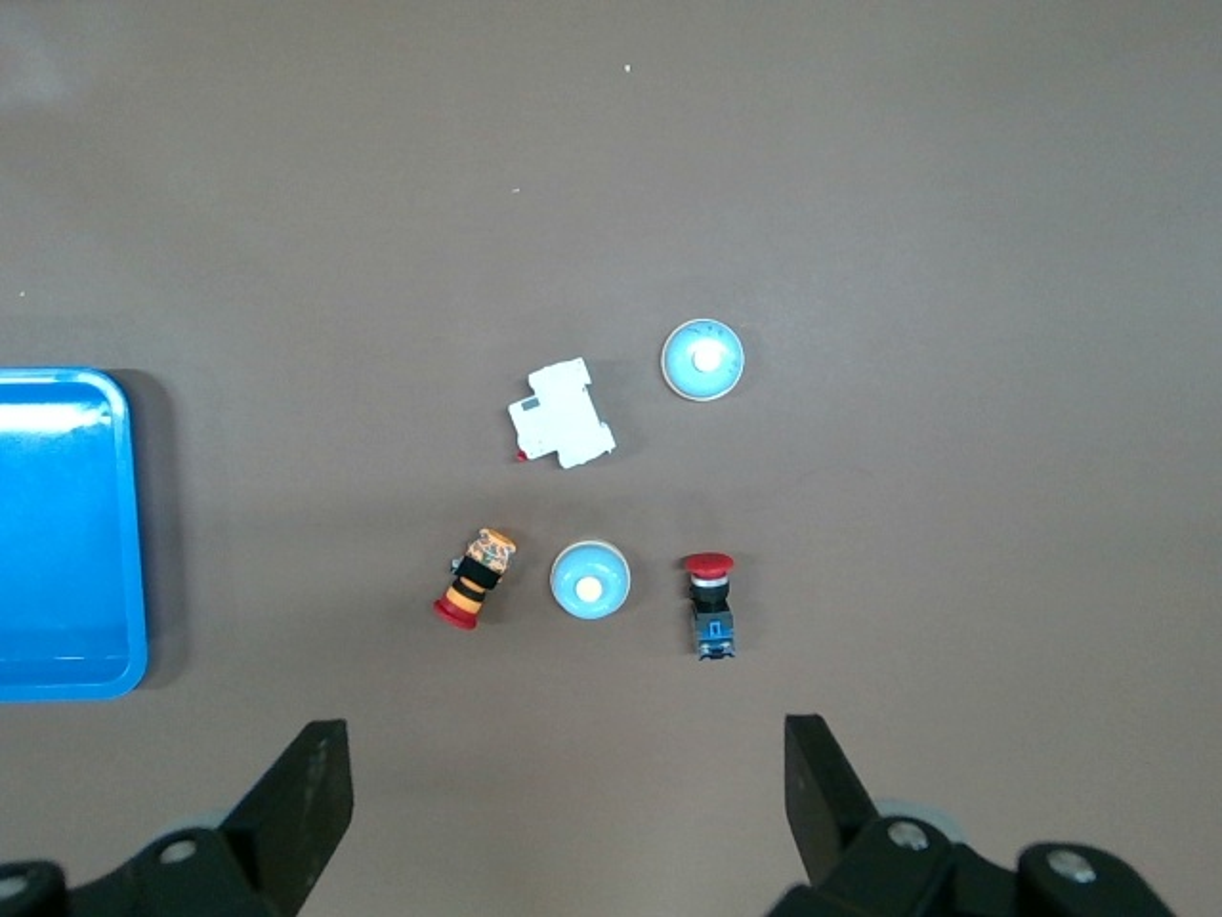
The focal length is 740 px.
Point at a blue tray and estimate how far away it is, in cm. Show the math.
Pixel: (73, 644)
Endpoints: (73, 369), (73, 698)
Size in the image = 698 - 369 = 329 px
True size ≈ 26.0 cm
Depth = focal length × true size / size in the image = 740 × 26.0 / 329 = 58.5 cm
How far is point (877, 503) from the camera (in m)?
0.600
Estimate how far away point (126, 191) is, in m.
0.581
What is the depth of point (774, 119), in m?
0.575
